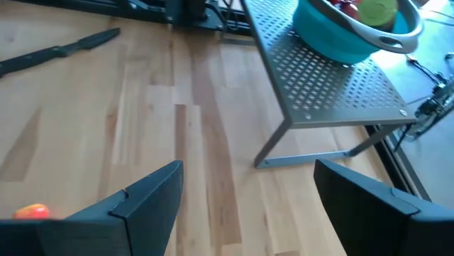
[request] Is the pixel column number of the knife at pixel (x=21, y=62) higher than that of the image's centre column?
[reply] no
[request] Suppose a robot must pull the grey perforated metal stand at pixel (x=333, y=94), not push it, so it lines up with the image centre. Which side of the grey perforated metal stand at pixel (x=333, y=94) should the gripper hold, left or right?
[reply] left
